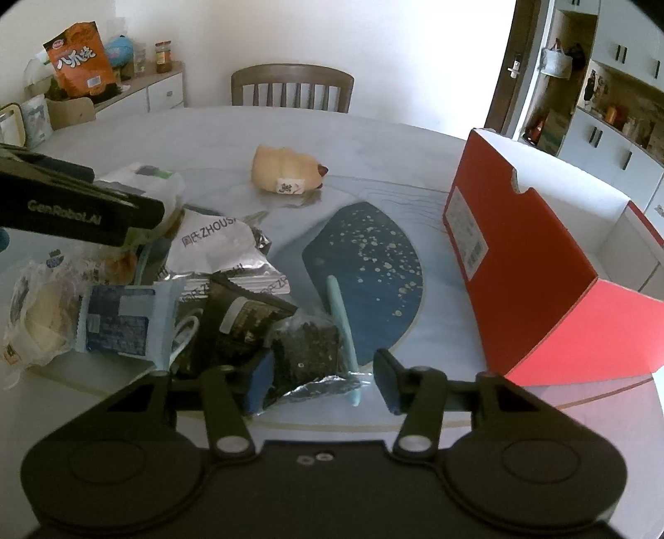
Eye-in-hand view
Check whether the spot at pixel [510, 127] lies at a greater depth than the spot at pixel [66, 285]. Yes.
Check whether the spot at pixel [504, 310] lies at a greater depth than the spot at pixel [444, 167]. No.
Check whether the spot at pixel [263, 382] lies at a greater depth than the spot at pixel [201, 422]. No.
please estimate depth for the spot at pixel [503, 80]
[inches] Reply in plain English. Looking through the camera, the spot at pixel [503, 80] is about 82.5in away.
Estimate how far the spot at pixel [201, 422] lies from the spot at pixel [444, 167] in the physical scene. [inches] Reply in plain English. Measured in 3D, the distance from the spot at pixel [444, 167] to the spot at pixel [201, 422] is 18.0in.
How far apart are the spot at pixel [263, 382] and the spot at pixel [66, 285] in real space, point to point (inches)? Reply in plain English. A straight line from the spot at pixel [263, 382] to the spot at pixel [66, 285] would be 7.0in long.
